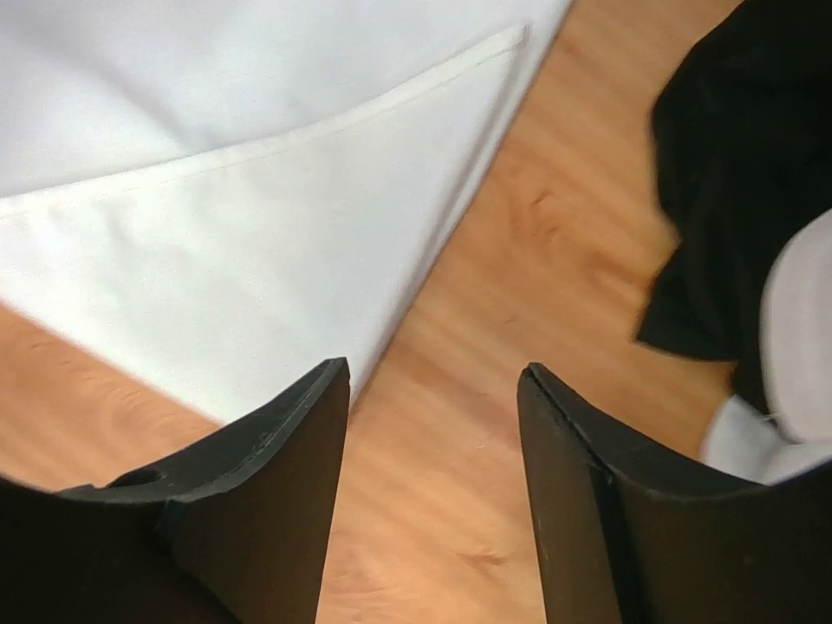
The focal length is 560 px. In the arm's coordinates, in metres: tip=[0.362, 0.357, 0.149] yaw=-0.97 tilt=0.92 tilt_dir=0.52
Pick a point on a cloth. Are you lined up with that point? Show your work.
Cloth: pixel (827, 92)
Where the gripper would land if lowered vertically: (405, 352)
Offset right in the image ≈ 0.187 m
Offset up in the image ≈ 0.117 m
Image right, in the arm's axes = (cos(yaw), sin(yaw)) = (cos(-0.97), sin(-0.97)) = (0.565, -0.825)
Image up, in the arm's axes = (-sin(yaw), cos(yaw)) = (0.825, 0.565)
Move = offset right × image right + offset up × image up = 0.187 × (0.565, -0.825) + 0.117 × (0.825, 0.565) = (0.202, -0.088) m
Target = tip + move = (0.362, 0.357) + (0.202, -0.088) = (0.564, 0.269) m
Length of the move = √(0.202² + (-0.088)²) = 0.220 m
Lined up (within 0.02 m)? 0.220 ≥ 0.02, so no
